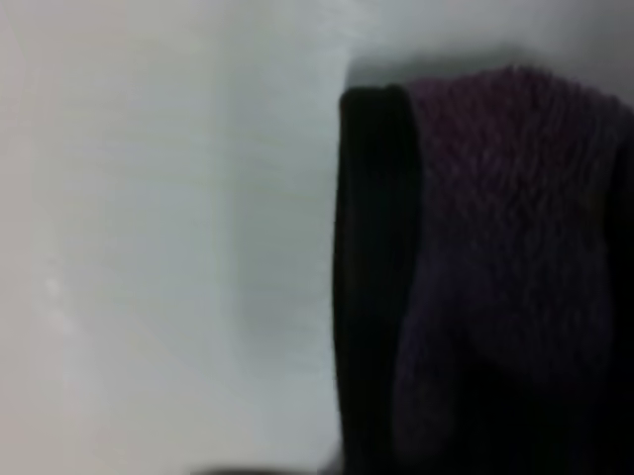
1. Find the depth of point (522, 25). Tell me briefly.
I'd say 108 mm.
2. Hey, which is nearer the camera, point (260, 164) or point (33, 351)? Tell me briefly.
It's point (260, 164).
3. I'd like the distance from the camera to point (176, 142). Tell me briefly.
123 mm.
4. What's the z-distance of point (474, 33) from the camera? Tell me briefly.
I'd say 109 mm.
